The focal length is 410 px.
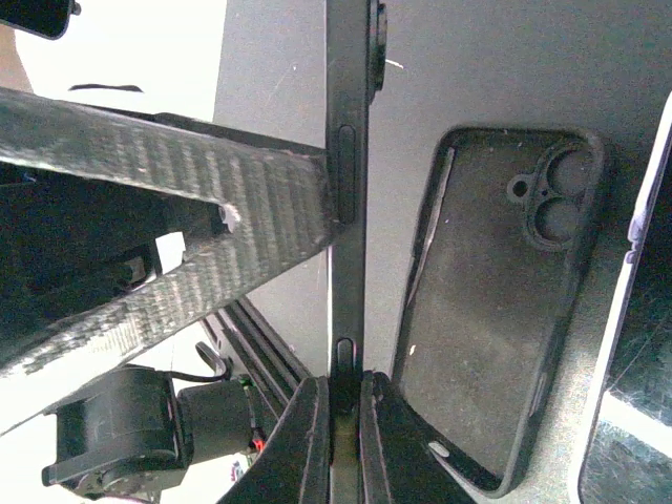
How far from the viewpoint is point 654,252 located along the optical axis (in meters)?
0.121

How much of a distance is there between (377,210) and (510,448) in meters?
0.139

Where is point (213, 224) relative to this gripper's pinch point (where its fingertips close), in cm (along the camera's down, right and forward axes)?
(-4.4, -4.7, 6.0)

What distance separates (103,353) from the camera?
0.069 meters

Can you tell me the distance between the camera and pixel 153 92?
52.3cm

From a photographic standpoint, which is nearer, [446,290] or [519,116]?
[519,116]

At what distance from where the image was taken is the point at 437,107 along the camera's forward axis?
0.206 meters

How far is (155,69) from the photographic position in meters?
0.514

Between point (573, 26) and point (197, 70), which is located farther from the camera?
point (197, 70)

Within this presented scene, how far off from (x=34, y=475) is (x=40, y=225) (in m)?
0.259

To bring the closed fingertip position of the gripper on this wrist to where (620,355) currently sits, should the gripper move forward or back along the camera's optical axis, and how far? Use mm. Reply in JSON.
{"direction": "forward", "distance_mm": 33}

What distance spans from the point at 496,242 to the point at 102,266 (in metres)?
0.151

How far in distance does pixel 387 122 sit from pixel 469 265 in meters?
0.100

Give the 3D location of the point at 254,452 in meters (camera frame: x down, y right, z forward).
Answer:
(0.177, -0.069, 0.363)

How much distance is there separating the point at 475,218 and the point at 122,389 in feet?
0.898

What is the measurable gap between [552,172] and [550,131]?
1.6 centimetres

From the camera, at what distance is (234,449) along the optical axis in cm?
35.0

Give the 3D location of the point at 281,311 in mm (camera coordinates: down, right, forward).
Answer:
(49, -42, 348)

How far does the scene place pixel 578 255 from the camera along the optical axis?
0.481ft

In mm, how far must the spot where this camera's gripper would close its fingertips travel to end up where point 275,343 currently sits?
272

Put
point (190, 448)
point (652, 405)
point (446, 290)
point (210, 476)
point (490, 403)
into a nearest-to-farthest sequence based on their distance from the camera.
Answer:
point (652, 405) → point (490, 403) → point (446, 290) → point (190, 448) → point (210, 476)

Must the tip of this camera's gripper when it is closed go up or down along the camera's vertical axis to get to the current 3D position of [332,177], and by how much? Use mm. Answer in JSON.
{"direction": "up", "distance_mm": 47}

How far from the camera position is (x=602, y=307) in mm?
142

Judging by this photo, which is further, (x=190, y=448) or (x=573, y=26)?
(x=190, y=448)

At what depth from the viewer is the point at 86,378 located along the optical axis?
70mm

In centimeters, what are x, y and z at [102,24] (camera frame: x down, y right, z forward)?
(-26.5, -26.6, 47.1)

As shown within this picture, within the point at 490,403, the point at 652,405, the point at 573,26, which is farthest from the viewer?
the point at 490,403
